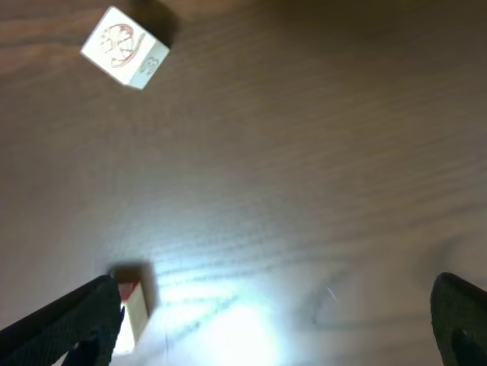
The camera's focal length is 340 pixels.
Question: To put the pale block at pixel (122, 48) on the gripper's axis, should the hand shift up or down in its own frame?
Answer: up

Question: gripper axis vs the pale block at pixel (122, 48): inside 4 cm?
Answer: no

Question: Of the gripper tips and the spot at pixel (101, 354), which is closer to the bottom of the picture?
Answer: the spot at pixel (101, 354)

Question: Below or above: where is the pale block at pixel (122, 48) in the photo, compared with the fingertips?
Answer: above

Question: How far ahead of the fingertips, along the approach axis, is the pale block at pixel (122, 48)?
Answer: 12.0 cm

